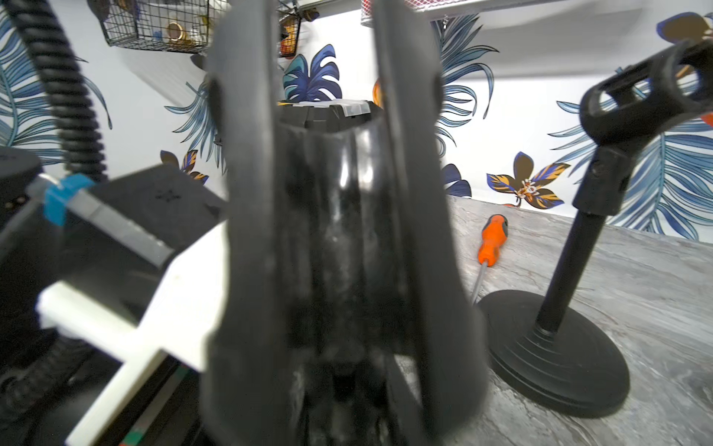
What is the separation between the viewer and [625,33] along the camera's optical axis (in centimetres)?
36.7

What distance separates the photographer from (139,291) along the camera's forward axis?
67 mm

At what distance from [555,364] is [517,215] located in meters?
0.321

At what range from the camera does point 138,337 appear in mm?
71

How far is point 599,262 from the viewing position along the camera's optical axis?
341 millimetres

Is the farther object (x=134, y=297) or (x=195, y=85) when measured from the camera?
(x=195, y=85)

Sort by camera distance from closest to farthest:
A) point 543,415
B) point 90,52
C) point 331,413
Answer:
point 331,413, point 543,415, point 90,52

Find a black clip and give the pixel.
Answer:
(339,239)

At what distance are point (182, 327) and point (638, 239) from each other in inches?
23.52

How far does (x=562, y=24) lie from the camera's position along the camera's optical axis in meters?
0.398

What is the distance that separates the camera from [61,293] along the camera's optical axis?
0.231 ft

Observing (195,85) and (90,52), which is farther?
(195,85)

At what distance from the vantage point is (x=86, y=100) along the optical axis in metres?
0.081

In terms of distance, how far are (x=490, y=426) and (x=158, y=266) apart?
0.760ft

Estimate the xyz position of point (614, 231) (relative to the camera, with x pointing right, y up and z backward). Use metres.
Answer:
(0.444, -0.020, -0.410)

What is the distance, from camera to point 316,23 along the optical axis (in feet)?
2.058

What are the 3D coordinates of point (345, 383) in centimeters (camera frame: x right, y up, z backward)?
(0.0, -3.9, -6.3)
